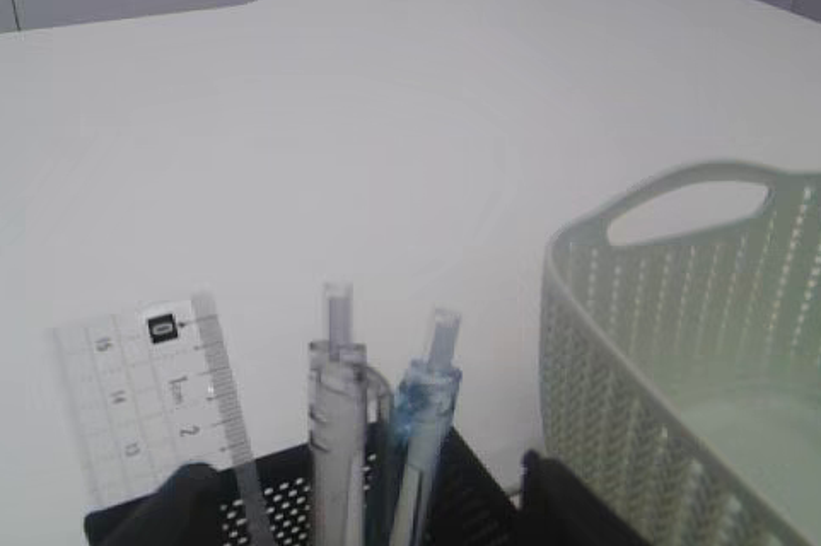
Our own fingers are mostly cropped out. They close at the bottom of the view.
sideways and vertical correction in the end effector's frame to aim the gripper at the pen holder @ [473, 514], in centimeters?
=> Shift 2.0 centimeters right and 2.4 centimeters down.
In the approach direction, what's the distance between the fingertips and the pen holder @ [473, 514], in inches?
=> About 1.4 inches along the axis.
